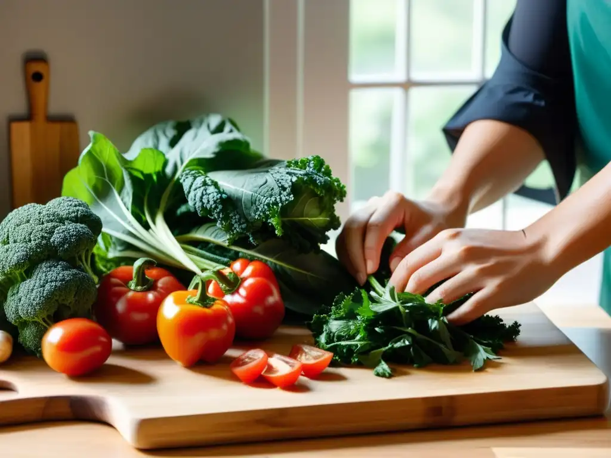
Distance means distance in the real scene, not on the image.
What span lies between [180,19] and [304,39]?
269 millimetres

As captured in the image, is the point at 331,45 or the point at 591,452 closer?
the point at 591,452

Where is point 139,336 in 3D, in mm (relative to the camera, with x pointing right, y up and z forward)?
(-249, -161, 1155)

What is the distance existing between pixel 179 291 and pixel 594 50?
0.84m

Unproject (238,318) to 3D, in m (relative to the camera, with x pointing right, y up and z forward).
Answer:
(-0.10, -0.14, 1.18)

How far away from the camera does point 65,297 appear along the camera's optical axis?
1077 millimetres

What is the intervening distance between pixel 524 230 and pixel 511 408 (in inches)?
11.7

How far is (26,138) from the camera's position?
5.12ft

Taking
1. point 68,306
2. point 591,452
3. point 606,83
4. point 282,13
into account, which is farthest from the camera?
point 282,13

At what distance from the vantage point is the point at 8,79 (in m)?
1.57

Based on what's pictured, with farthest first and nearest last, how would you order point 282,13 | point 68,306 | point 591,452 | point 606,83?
point 282,13 → point 606,83 → point 68,306 → point 591,452

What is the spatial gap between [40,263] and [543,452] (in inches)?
28.5

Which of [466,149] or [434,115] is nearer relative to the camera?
[466,149]

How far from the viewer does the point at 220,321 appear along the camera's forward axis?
1085 mm

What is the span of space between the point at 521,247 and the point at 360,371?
0.30 m

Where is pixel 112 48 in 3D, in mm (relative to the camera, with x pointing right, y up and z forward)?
(-404, 379, 1612)

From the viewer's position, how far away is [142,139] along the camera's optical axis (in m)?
1.53

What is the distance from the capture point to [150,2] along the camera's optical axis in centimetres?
161

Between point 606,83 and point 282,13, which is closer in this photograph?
point 606,83

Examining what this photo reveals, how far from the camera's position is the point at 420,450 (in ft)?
3.01

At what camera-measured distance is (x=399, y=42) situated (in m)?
1.78

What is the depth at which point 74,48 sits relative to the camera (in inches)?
62.8

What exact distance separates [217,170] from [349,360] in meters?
0.45
